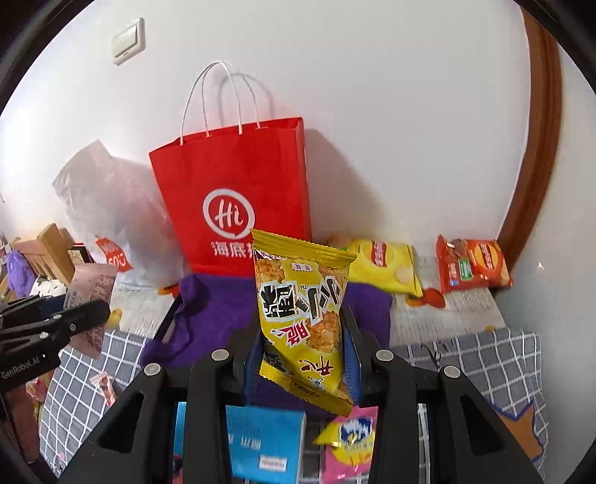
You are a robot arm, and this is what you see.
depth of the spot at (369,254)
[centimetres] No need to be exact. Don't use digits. forty centimetres
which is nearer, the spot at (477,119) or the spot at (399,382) the spot at (399,382)
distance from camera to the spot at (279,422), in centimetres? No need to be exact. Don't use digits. eighteen centimetres
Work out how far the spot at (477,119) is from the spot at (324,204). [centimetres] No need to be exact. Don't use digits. thirty-four centimetres
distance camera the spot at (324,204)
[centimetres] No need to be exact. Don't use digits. forty-one centimetres
